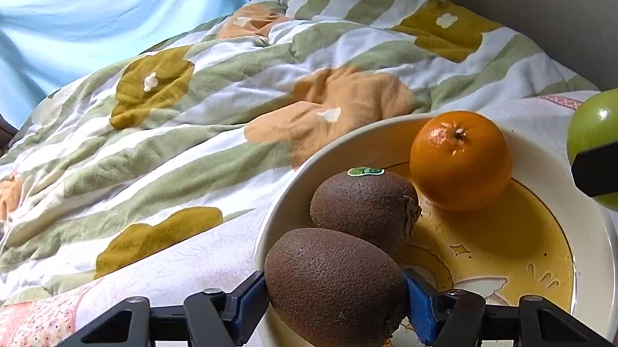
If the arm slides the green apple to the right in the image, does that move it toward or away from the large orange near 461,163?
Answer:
away from
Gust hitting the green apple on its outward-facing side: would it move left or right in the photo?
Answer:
left
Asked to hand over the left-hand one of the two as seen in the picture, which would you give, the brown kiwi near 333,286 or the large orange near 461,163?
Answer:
the brown kiwi
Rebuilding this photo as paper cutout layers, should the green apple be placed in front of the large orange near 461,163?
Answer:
yes
